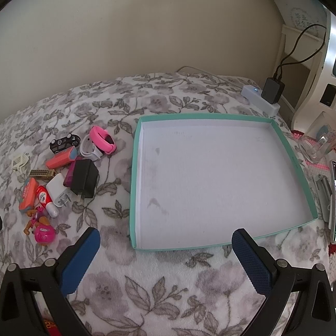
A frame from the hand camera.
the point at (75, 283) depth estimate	6 centimetres
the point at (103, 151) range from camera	28 centimetres
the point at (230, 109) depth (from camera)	35 centimetres
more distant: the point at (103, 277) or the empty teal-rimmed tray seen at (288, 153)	The empty teal-rimmed tray seen at (288, 153)
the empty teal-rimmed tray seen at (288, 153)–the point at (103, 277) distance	39 centimetres
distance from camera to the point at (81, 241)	8 centimetres
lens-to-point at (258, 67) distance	45 centimetres
